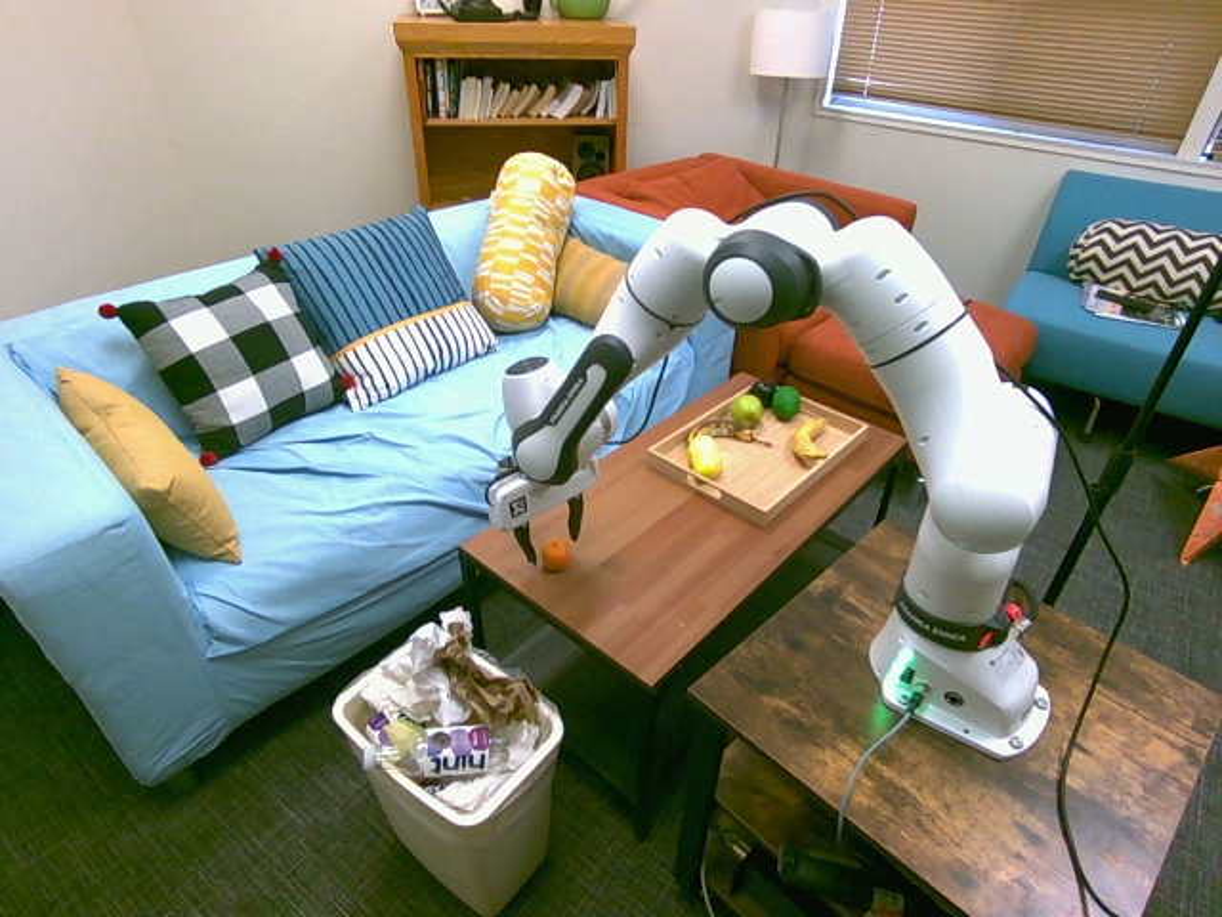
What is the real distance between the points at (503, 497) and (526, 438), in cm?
16.9
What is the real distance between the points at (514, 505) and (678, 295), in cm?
45.5
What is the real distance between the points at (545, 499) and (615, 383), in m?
0.337
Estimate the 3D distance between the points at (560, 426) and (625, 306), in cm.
18.0
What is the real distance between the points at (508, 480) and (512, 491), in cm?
2.0
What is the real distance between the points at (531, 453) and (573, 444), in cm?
6.3
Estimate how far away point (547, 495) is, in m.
1.219
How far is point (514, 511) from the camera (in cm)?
118.6
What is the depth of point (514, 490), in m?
1.171
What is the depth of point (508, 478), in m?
1.175
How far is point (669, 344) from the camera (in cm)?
94.8
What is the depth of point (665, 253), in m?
0.877
